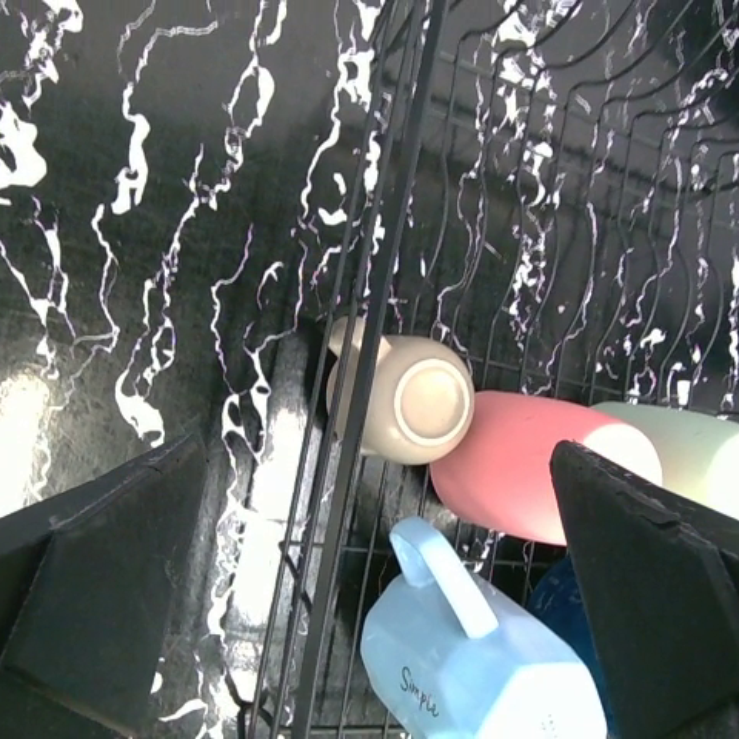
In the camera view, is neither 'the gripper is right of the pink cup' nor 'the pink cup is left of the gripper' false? no
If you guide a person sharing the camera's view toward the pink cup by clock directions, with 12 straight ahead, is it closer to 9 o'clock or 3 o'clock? 3 o'clock
